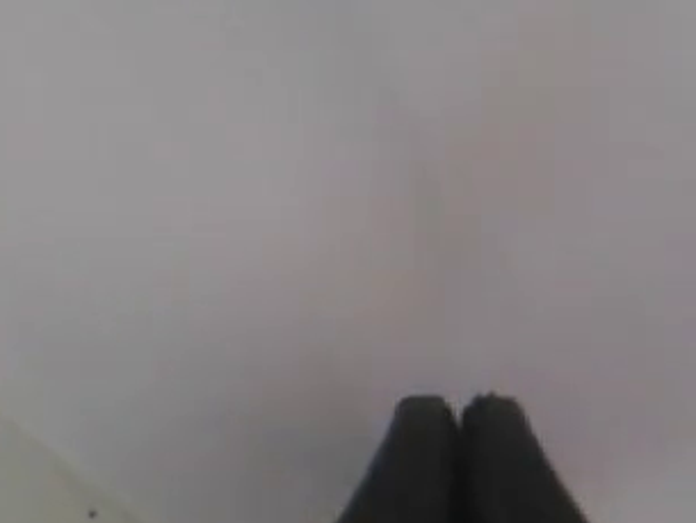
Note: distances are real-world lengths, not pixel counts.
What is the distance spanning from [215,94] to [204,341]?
27 mm

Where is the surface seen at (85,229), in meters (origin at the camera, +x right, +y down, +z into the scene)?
(-0.028, -0.004, 0.123)

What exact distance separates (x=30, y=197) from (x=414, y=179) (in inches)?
1.64

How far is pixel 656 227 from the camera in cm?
13.6

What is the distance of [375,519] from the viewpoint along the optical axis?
0.300ft

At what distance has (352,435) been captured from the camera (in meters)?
0.130

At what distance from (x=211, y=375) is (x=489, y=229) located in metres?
0.036

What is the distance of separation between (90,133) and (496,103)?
0.150 ft

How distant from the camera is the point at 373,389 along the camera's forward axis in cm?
13.0

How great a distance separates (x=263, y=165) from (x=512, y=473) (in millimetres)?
47

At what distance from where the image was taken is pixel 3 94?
0.120 metres

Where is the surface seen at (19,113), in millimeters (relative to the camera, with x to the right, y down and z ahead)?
(-34, -16, 120)

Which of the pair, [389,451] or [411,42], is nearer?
[389,451]

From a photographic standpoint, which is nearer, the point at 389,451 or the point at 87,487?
the point at 389,451

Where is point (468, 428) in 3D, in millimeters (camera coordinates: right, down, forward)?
(12, 16, 108)

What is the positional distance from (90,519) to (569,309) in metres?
0.059

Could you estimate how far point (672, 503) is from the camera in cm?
13.9

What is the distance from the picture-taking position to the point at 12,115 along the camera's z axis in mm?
120

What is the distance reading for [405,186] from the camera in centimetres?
12.9

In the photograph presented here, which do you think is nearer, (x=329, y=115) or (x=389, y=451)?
(x=389, y=451)

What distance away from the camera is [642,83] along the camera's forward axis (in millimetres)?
134
